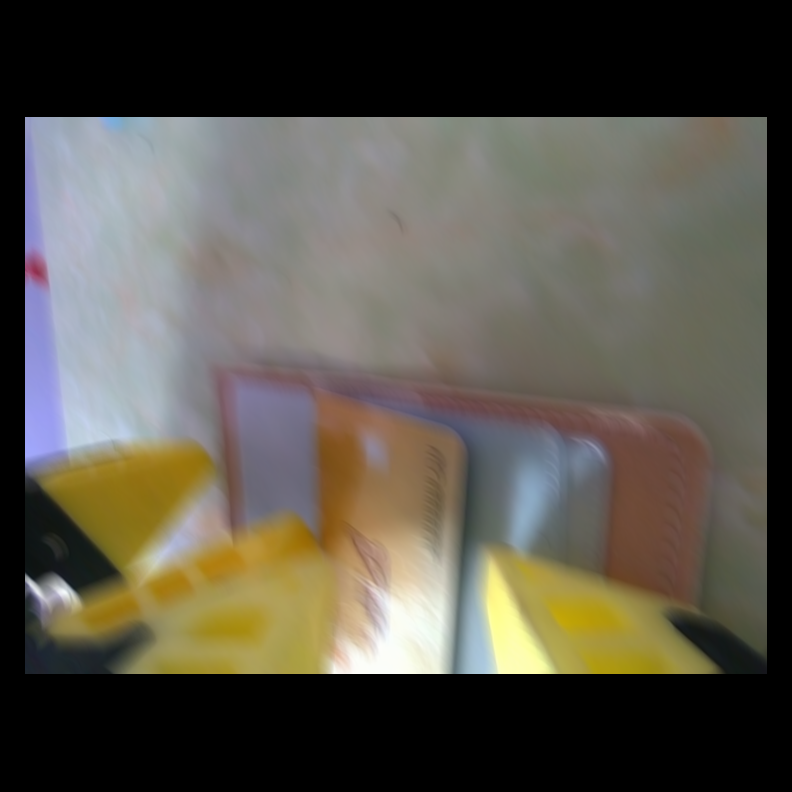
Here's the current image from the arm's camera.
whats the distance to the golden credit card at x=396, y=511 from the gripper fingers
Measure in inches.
1.0 inches.
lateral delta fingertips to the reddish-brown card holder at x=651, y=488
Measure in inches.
1.7 inches to the right.
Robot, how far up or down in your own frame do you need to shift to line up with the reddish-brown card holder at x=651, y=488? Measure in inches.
0.9 inches up.
